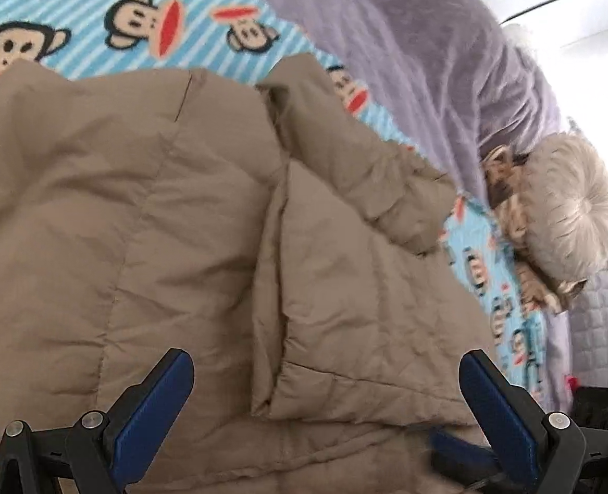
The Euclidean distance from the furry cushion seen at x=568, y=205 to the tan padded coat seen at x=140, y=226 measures 77.8 cm.
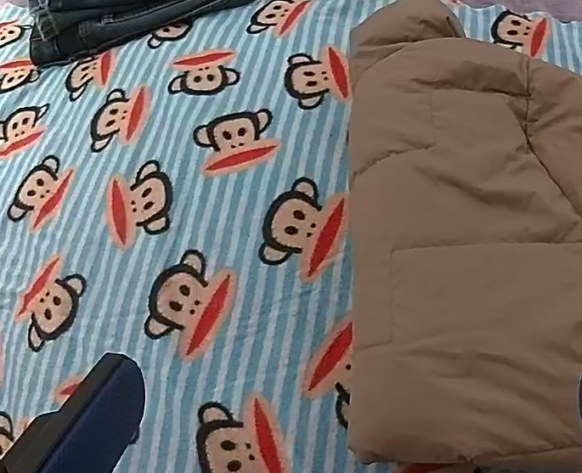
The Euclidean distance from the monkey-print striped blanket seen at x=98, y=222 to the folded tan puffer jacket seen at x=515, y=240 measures 36.4 cm.
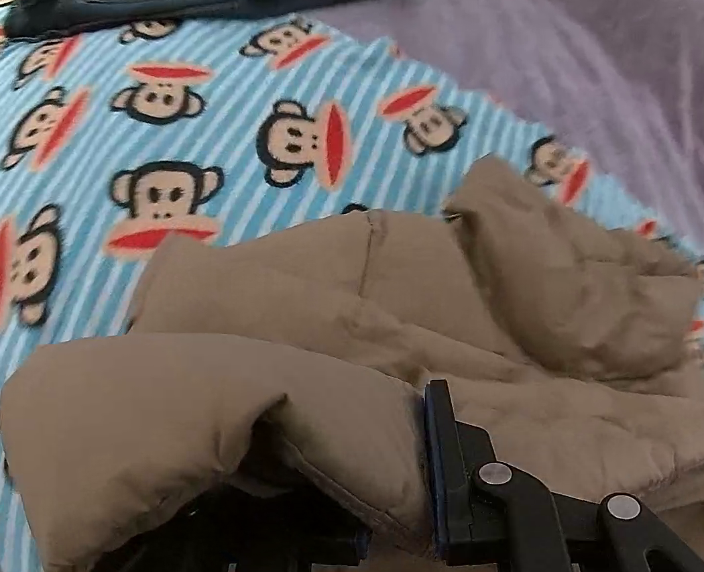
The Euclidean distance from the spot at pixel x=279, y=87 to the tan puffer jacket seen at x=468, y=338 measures 24.2 cm.
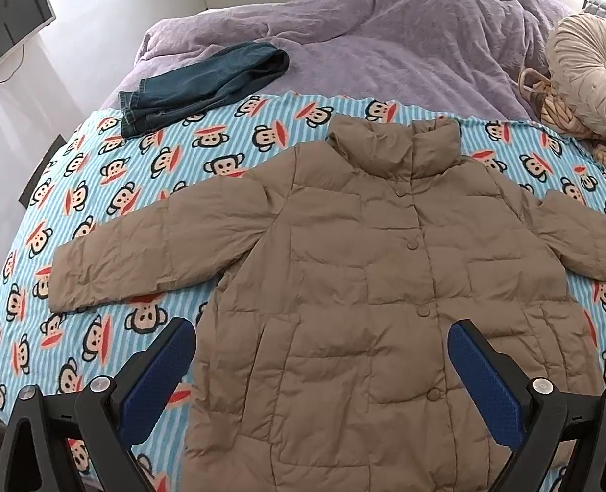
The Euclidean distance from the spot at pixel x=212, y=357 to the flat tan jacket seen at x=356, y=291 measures 19.3 cm.
